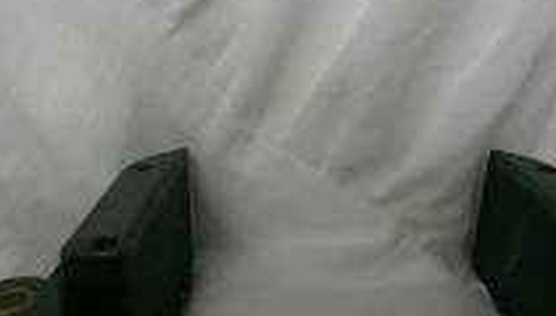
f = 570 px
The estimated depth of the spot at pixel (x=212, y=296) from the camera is 0.112 m.
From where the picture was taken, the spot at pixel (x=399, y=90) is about 0.116 m away.
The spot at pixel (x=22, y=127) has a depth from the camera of 0.134 m.
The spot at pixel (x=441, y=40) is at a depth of 0.115 m.
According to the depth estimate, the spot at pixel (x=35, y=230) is 0.129 m from the camera.
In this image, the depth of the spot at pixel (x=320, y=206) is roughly 0.119 m.
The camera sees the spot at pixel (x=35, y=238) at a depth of 0.129 m.
